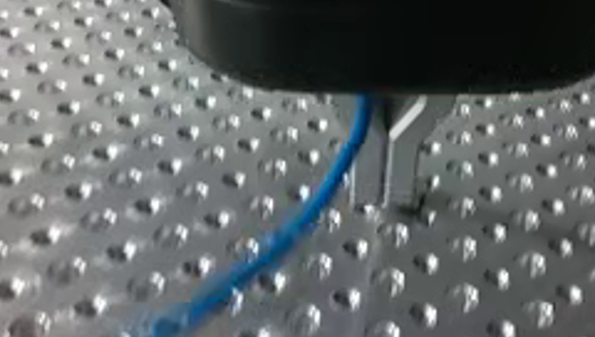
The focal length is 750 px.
Q: For this image, determine the depth of the spot at pixel (534, 174). Tell me briefly.
A: It's about 25.1 cm away.
Q: In this picture, how far from the camera is the spot at pixel (576, 177)? Tell me briefly.
A: About 25.4 cm from the camera.
Q: Which is the more distant of the spot at pixel (65, 152) and the spot at pixel (80, 38)? Tell me briefly.
A: I'd go with the spot at pixel (80, 38).
Q: what is distance between the spot at pixel (576, 177) and the spot at pixel (80, 38)
Tell me briefly.
A: 18.8 cm
Q: what depth is the spot at pixel (8, 45) at
Tell me briefly.
A: Looks like 27.7 cm.
Q: What's the range from the camera to the spot at pixel (571, 199)? Tell me briefly.
A: Its depth is about 24.3 cm.
